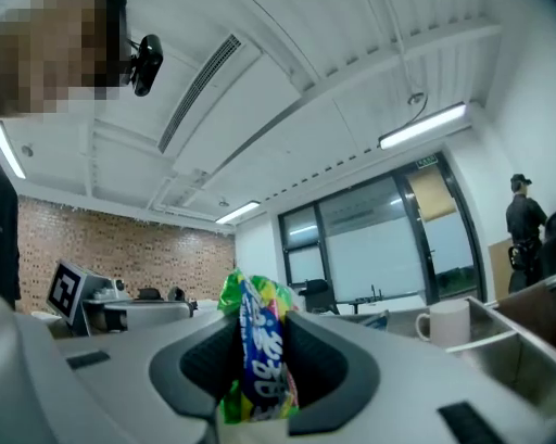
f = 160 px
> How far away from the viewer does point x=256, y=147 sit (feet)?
about 5.9 ft
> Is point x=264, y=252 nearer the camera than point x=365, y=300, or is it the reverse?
point x=365, y=300
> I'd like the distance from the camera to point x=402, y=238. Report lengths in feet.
about 7.6 ft
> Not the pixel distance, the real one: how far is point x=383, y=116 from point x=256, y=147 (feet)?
about 5.9 ft
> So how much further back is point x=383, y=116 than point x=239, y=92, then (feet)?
about 2.3 ft
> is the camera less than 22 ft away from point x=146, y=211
yes
